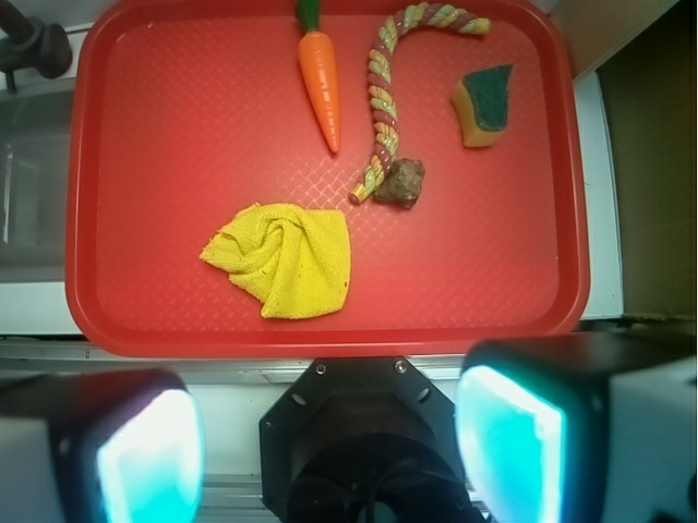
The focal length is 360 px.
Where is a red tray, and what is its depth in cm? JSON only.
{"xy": [165, 328], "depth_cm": 27.8}
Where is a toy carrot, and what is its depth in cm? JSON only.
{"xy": [319, 82], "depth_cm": 27.3}
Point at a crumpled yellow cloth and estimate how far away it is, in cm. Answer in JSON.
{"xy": [286, 260], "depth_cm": 26.2}
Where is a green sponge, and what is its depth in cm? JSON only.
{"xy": [485, 104], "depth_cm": 26.3}
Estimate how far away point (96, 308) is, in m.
0.274
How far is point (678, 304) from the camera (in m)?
0.243
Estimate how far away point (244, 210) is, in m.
0.278
